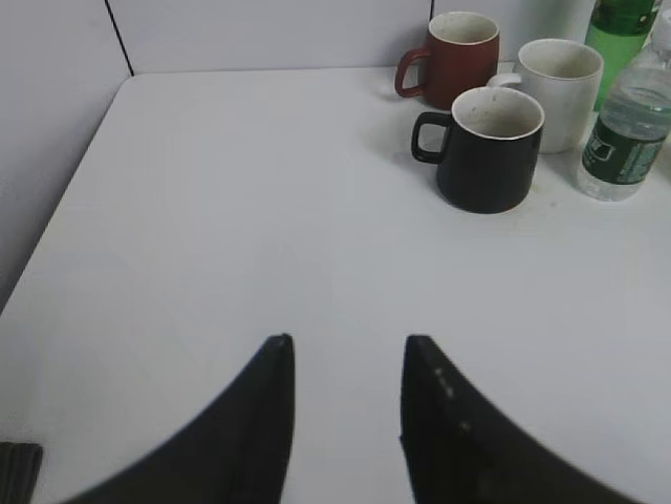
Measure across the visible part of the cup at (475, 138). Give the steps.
Real span ≈ 11.6 cm
Endpoints: (462, 207), (486, 87)
Span in the image = sqrt((486 - 462)^2 + (207 - 87)^2) = 122 px
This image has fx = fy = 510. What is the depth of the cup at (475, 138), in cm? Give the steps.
Distance = focal length * real span / span in the image = 510 * 11.6 / 122 = 48.5 cm
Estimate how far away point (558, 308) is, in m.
0.417
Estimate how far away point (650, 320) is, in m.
0.407
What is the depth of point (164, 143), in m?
0.584
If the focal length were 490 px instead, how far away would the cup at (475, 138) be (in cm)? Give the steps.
Distance = focal length * real span / span in the image = 490 * 11.6 / 122 = 46.6 cm
